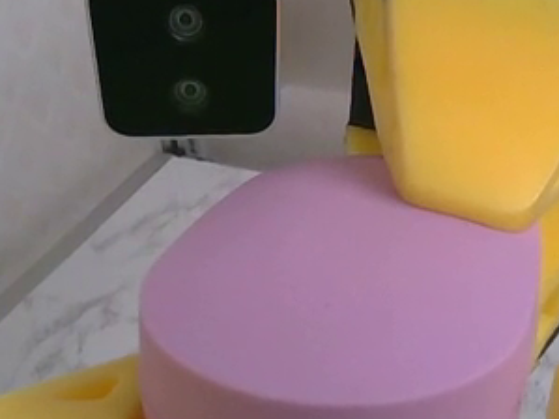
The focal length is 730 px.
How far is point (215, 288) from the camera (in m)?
0.071
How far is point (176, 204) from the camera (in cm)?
73.9
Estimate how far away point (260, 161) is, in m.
0.862
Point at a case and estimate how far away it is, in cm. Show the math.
Location: (331, 322)
Endpoints: (139, 349), (524, 388)
Span in the image = √((524 - 139)² + (388 - 349)²) = 387 px
True span ≈ 3.6 cm
Depth = focal length × true span / span in the image = 730 × 3.6 / 387 = 6.8 cm
